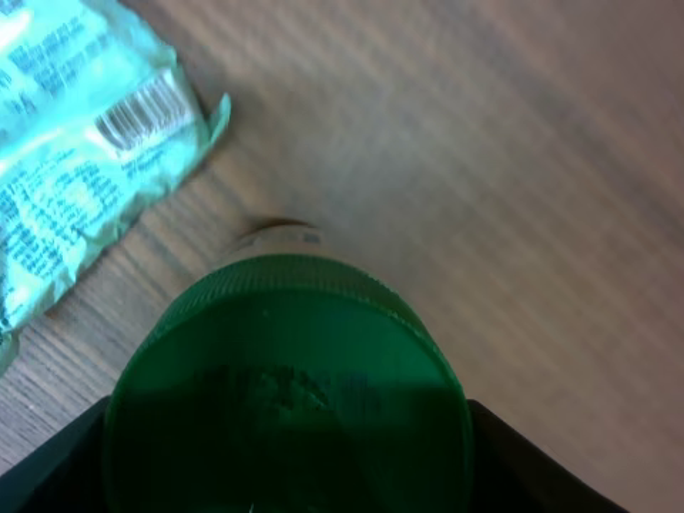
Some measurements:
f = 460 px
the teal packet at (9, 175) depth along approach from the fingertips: 5 cm
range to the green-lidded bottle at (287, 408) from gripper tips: 3 cm
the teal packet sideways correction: left 8 cm
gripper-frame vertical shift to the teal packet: up 4 cm
